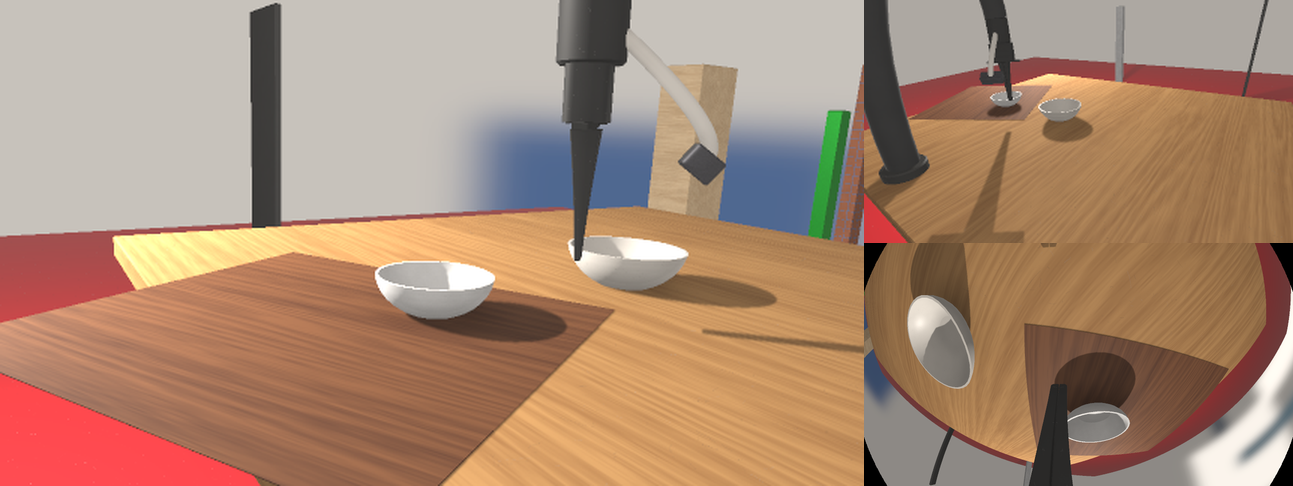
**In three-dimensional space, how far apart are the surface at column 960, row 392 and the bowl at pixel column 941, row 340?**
Straight line: 12.4 centimeters.

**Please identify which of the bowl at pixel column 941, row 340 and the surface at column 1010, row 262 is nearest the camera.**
Closer: the surface at column 1010, row 262

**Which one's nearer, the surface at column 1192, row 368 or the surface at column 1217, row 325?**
The surface at column 1217, row 325 is nearer the lens.

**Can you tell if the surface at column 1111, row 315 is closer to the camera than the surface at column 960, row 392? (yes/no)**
yes

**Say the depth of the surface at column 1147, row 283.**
Its depth is about 11.9 centimeters.

